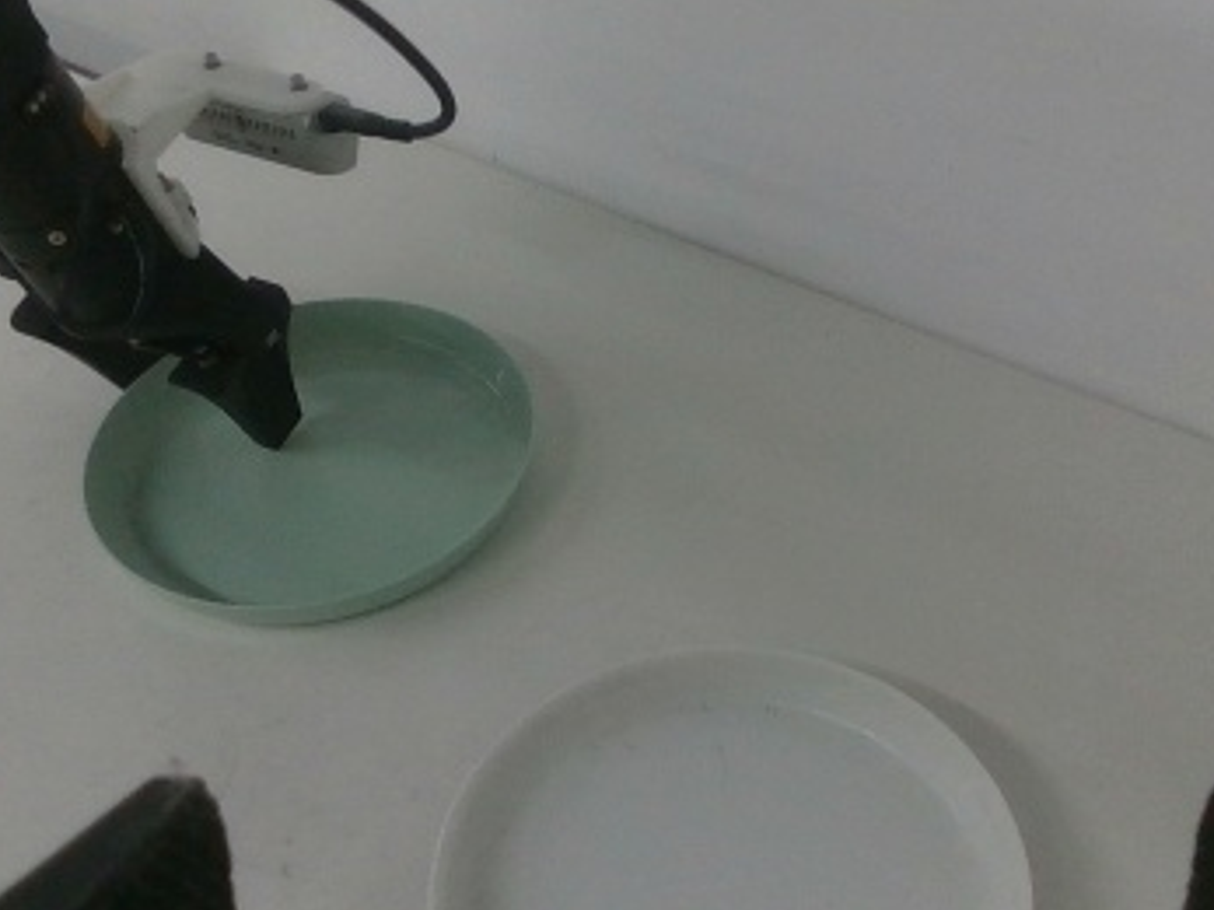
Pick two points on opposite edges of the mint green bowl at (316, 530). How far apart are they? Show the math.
Physical size ≈ 17.9 cm
Edges: (111, 551), (522, 382)
Apparent size = √((522 - 111)² + (551 - 382)²) = 444 px
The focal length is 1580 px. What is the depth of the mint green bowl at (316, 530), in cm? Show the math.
Depth = focal length × physical size / apparent size = 1580 × 17.9 / 444 = 63.7 cm
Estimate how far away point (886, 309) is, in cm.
71.7
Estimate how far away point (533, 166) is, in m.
0.818
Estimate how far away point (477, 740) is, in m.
0.563
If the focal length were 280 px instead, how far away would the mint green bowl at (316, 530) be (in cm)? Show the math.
Depth = focal length × physical size / apparent size = 280 × 17.9 / 444 = 11.3 cm
